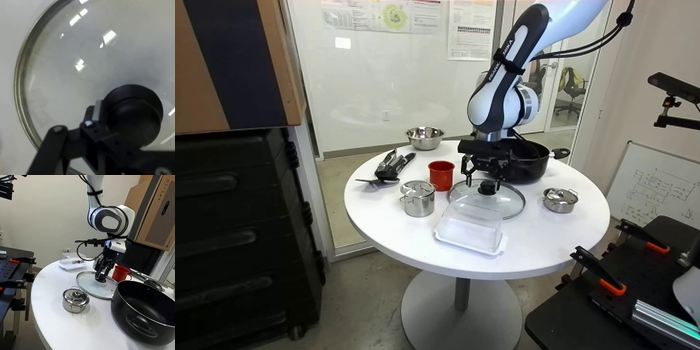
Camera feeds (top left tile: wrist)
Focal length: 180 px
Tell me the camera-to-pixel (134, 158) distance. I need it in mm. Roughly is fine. Looks like 79mm.
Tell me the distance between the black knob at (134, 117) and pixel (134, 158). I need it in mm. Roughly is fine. Straight line: 76mm.
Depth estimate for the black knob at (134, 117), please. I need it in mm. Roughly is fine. It's 152mm away.
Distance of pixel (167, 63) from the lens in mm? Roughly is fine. I'd say 189mm.
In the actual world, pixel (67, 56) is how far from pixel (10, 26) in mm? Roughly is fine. Looks like 64mm.
